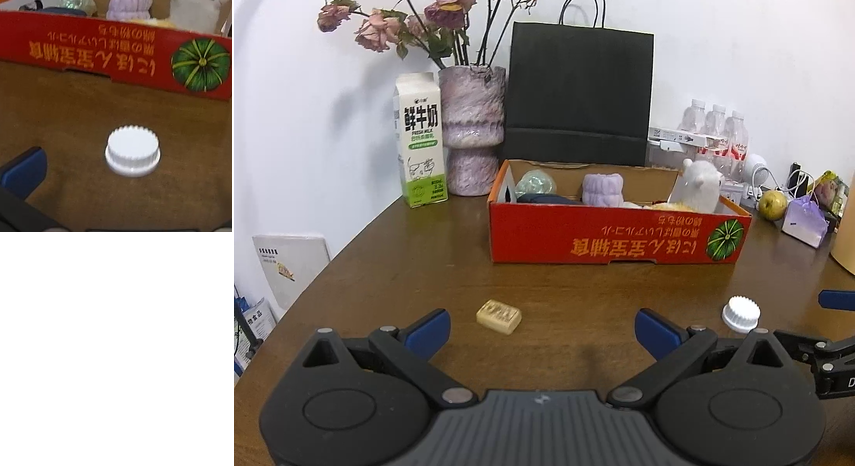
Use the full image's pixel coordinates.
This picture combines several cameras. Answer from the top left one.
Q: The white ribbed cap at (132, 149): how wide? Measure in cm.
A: 4.0 cm.
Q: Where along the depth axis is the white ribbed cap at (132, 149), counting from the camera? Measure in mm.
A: 201 mm.
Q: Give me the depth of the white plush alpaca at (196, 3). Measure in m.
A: 0.293 m.
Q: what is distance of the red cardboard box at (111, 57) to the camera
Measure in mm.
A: 305 mm.
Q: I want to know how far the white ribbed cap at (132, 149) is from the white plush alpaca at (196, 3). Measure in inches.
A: 6.7 in.
